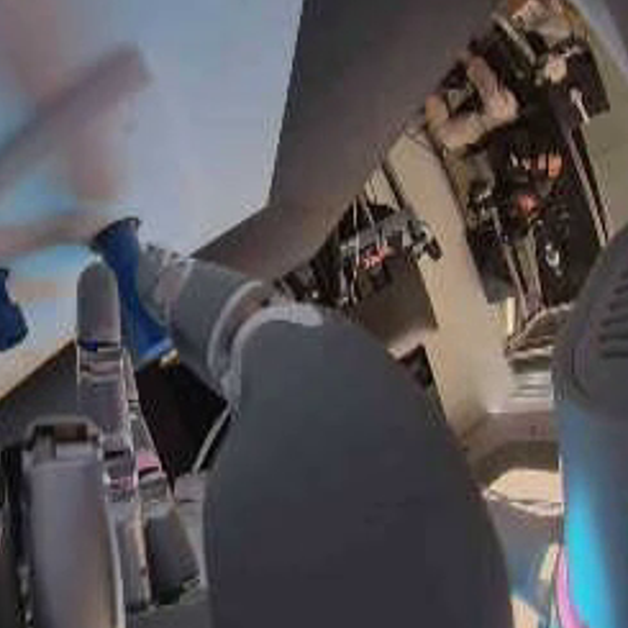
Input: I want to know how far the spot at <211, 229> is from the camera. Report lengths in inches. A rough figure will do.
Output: About 8 in.
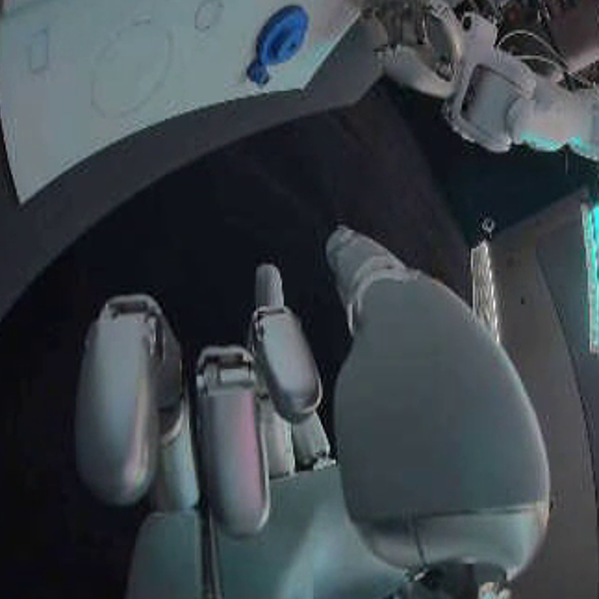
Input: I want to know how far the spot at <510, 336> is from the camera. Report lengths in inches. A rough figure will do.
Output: About 66 in.
